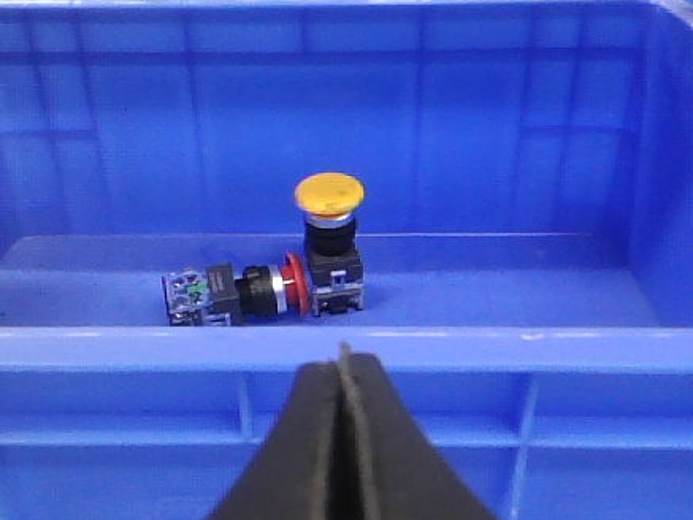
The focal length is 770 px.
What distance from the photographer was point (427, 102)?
0.465 meters

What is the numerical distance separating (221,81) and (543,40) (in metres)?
0.190

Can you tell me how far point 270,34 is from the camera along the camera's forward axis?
0.443 m

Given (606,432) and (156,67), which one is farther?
(156,67)

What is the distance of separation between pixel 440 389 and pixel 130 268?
33.9 centimetres

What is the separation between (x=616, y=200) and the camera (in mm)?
488

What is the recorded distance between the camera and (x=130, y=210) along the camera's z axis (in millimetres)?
507

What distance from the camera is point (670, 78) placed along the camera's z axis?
414 millimetres

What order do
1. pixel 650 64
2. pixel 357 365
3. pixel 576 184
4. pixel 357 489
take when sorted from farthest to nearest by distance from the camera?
pixel 576 184 → pixel 650 64 → pixel 357 365 → pixel 357 489

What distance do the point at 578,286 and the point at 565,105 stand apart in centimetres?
10.8

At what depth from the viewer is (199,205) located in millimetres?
506

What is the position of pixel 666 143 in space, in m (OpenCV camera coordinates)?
(0.173, -0.063, 0.420)

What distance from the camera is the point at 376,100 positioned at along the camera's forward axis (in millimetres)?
465

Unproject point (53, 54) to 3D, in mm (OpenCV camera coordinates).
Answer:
(-173, -121, 452)

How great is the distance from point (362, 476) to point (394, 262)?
40.8 centimetres

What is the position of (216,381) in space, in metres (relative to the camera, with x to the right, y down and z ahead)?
(-0.031, 0.029, 0.188)

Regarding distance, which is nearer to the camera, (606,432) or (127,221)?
(606,432)

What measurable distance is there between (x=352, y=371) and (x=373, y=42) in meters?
0.366

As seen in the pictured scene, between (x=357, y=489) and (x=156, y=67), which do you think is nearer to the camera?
(x=357, y=489)

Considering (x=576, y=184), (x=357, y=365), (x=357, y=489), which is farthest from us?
(x=576, y=184)

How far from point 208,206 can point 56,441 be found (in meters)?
0.319

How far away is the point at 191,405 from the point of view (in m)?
0.194

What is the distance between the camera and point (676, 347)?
0.593 feet
